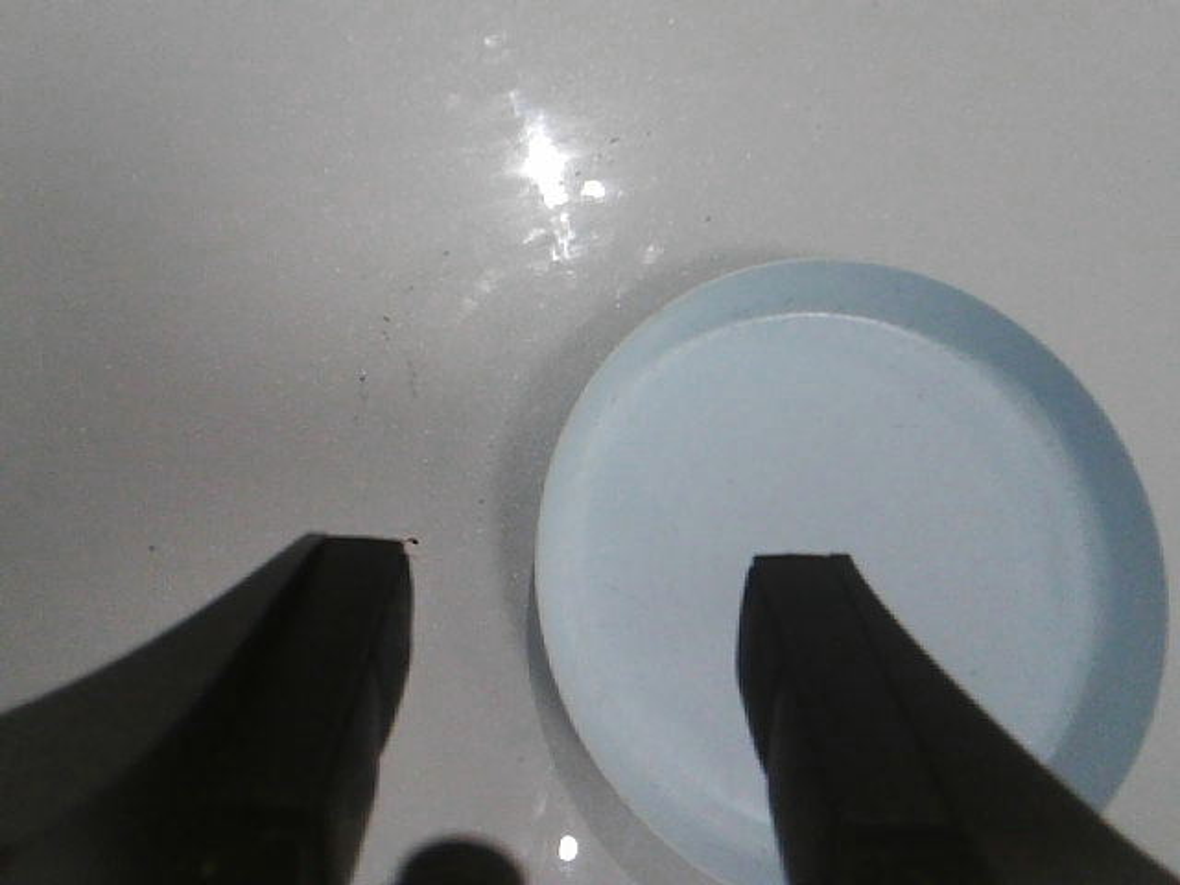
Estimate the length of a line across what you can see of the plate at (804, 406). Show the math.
True size ≈ 18.4 cm
Edges: (543, 628), (1140, 485)
Size in the image = sqrt((1140 - 543)^2 + (628 - 485)^2) = 614 px
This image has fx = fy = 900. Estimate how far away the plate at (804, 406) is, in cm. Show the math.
Distance from the camera = focal length * true size / size in the image = 900 * 18.4 / 614 = 27.0 cm
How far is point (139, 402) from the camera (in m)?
0.27
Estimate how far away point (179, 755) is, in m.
0.07
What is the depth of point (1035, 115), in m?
0.32
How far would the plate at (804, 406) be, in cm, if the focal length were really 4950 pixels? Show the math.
Distance from the camera = focal length * true size / size in the image = 4950 * 18.4 / 614 = 148.3 cm
